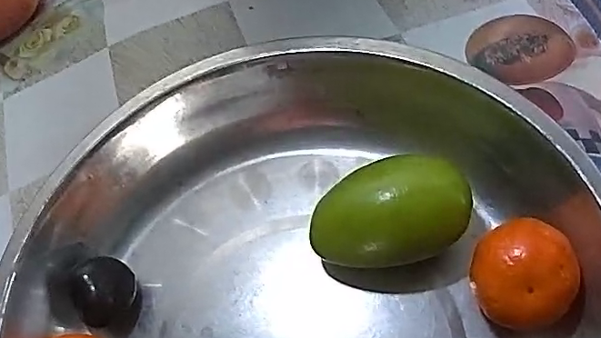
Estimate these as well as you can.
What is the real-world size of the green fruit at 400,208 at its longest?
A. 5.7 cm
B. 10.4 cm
A. 5.7 cm
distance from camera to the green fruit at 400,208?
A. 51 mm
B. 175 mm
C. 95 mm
B. 175 mm
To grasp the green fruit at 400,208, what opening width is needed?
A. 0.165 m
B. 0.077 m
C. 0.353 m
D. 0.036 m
D. 0.036 m
